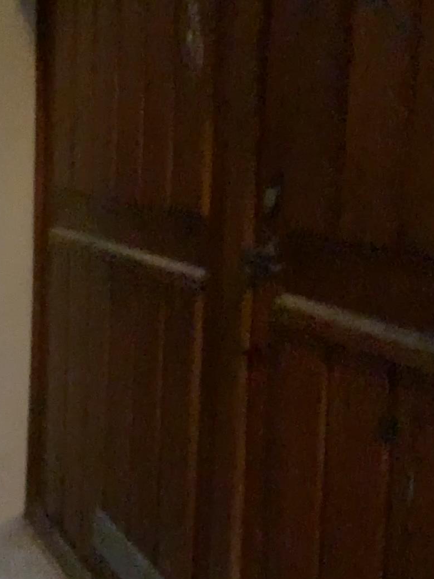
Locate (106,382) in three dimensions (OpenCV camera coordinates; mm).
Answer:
(-268, 223, 2176)

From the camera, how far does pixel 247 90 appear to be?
5.05 feet

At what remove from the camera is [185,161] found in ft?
5.84

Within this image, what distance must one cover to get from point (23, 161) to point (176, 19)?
3.03 ft

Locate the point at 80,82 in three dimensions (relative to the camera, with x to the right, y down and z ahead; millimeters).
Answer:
(-347, -528, 2262)

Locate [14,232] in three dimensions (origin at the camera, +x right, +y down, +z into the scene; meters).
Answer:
(-0.58, -0.16, 2.56)

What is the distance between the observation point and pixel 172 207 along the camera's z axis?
6.05 feet

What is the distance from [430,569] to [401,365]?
26 centimetres

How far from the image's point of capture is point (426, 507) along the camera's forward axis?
3.87 ft

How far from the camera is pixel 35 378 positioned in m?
2.71

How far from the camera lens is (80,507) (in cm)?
236

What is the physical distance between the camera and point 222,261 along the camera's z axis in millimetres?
1614

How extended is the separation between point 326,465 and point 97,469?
1.02 m

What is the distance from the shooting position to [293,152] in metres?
1.43

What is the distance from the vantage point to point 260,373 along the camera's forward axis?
5.01 feet
